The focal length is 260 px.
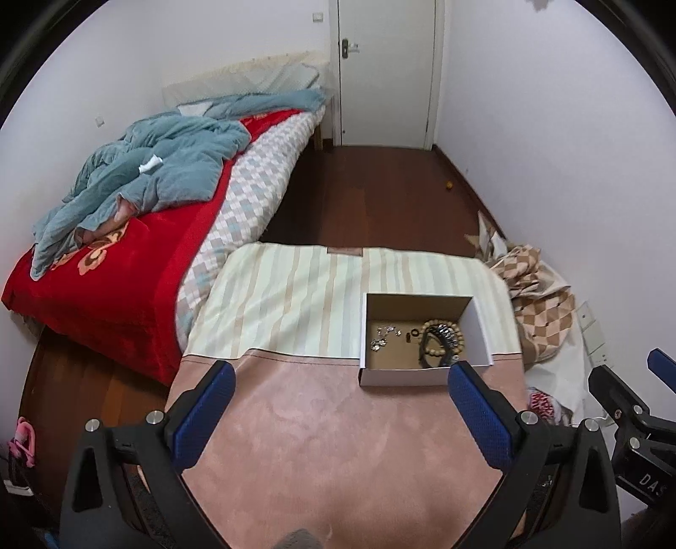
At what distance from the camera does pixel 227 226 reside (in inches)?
22.84

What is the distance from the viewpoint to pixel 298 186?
163.1 cm

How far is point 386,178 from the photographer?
5.593 ft

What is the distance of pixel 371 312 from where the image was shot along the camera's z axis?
0.412m

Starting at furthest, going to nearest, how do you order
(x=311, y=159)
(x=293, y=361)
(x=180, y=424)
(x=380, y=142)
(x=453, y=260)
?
(x=380, y=142) > (x=311, y=159) > (x=453, y=260) > (x=293, y=361) > (x=180, y=424)

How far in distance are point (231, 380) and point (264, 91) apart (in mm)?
2304

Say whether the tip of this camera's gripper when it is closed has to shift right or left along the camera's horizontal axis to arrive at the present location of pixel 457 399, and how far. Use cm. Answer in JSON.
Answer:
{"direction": "right", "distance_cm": 5.2}

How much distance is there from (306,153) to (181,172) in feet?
5.434

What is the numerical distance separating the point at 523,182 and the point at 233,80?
222.9cm

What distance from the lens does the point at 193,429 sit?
0.223 ft

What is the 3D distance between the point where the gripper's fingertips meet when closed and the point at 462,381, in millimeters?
63

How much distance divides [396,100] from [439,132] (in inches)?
19.24

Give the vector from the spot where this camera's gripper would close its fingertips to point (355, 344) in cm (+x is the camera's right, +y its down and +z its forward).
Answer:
(2.4, 5.7, 27.1)

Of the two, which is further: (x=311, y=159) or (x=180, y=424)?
(x=311, y=159)

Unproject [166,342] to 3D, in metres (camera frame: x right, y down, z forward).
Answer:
(-0.343, 0.111, 0.423)

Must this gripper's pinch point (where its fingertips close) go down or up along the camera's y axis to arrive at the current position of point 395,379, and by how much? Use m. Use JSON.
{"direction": "down", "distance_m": 0.092}

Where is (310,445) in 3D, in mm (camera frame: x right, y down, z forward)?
(-39, 214, 300)

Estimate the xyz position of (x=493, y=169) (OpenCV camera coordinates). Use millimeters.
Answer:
(888, -673, 1196)

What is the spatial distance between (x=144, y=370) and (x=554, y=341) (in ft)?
3.957

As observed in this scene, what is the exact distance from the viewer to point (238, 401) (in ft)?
1.096

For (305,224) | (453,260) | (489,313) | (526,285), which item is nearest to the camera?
(489,313)

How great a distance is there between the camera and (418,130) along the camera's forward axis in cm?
199.9

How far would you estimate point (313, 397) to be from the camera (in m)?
0.346

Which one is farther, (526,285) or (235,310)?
(526,285)

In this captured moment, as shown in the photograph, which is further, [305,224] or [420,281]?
[305,224]

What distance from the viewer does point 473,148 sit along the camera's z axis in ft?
4.540

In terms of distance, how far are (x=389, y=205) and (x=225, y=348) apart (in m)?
1.328
